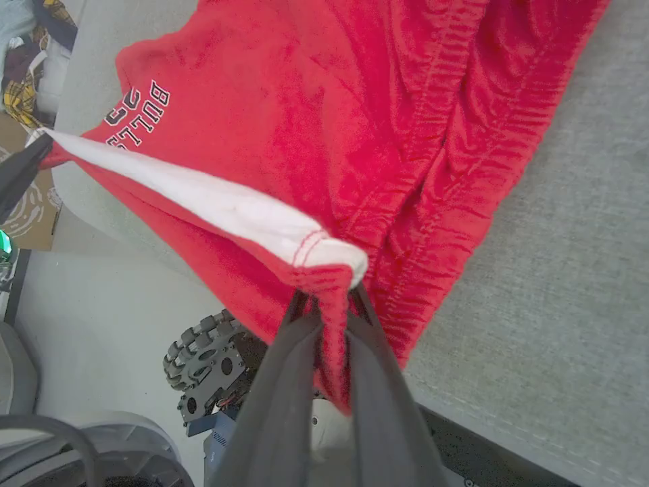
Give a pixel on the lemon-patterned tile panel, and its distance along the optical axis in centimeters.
Not visible.
